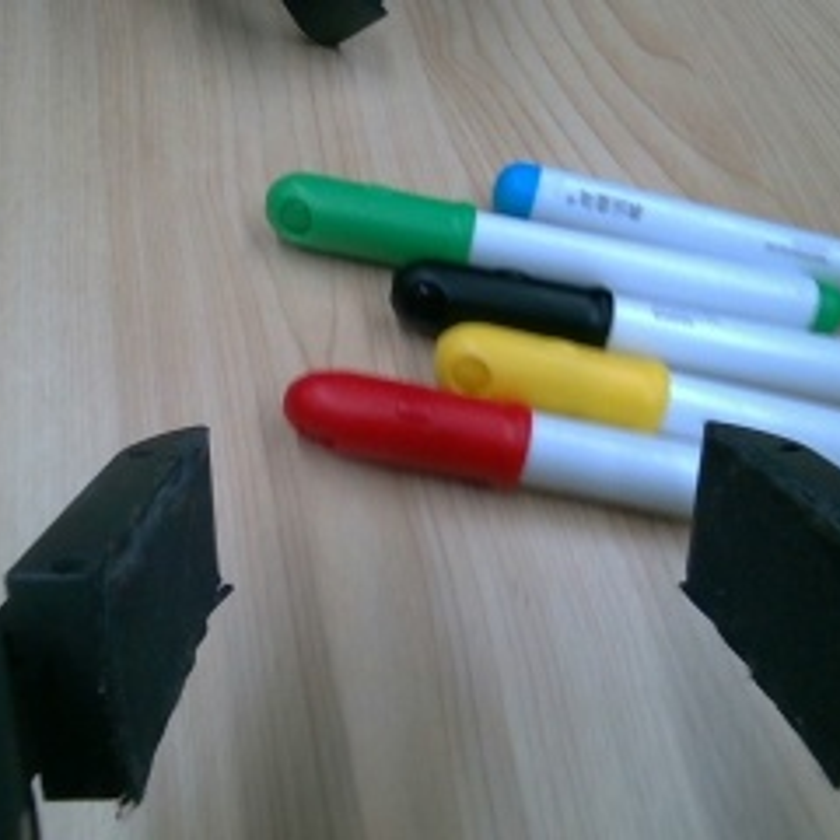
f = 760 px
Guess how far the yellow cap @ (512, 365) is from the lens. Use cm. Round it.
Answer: about 15 centimeters
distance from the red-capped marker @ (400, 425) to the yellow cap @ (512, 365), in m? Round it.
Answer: about 0.03 meters
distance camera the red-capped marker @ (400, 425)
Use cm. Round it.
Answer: about 14 centimeters
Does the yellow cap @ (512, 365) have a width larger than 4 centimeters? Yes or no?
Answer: no
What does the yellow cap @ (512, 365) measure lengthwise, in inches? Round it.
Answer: about 2 inches
